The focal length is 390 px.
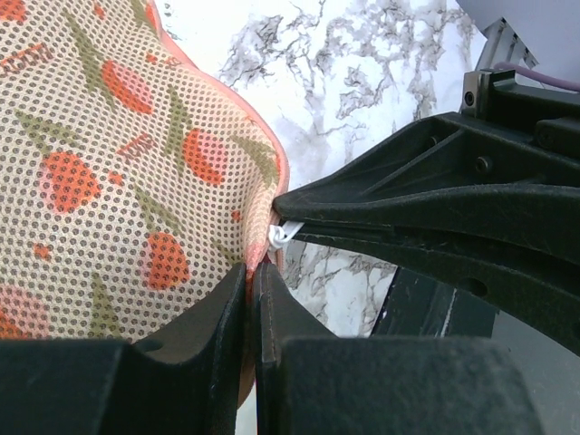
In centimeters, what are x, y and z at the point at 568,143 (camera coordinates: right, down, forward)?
(8.3, -2.2, 12.0)

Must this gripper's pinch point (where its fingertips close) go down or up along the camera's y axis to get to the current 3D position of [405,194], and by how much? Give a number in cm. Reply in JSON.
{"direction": "up", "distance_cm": 2.9}

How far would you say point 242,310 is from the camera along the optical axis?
97 millimetres

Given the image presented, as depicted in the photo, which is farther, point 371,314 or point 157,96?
point 371,314

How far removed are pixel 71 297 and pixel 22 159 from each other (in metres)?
0.050

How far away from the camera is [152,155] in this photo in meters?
0.155

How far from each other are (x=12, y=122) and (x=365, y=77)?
12.45 inches

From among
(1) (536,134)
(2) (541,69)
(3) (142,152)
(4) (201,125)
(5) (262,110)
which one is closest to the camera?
(1) (536,134)

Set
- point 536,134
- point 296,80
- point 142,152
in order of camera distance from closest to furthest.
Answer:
point 536,134 → point 142,152 → point 296,80

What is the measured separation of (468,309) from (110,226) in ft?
1.088

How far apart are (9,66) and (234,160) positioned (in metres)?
0.091

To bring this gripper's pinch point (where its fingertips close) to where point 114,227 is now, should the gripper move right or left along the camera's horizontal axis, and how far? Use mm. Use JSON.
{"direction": "left", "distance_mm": 46}

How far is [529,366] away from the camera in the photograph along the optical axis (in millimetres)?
391

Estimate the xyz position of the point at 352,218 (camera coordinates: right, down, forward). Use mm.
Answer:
(23, 1, 148)

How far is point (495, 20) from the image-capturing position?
1.909ft

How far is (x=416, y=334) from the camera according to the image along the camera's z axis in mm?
322

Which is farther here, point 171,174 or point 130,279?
point 171,174

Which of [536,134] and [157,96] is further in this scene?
[157,96]

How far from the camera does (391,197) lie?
0.152 m

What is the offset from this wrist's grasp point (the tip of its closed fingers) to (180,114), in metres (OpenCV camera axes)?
(-0.034, -0.066, 0.025)

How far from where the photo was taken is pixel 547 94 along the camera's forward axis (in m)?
0.142

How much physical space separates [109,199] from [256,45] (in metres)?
0.223

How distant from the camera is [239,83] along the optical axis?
0.292m

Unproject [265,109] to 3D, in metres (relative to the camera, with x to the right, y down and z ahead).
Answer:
(-0.019, -0.082, 0.299)

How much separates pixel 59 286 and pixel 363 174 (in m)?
0.125

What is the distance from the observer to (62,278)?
0.125 meters

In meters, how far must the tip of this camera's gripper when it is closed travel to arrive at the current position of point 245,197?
0.038
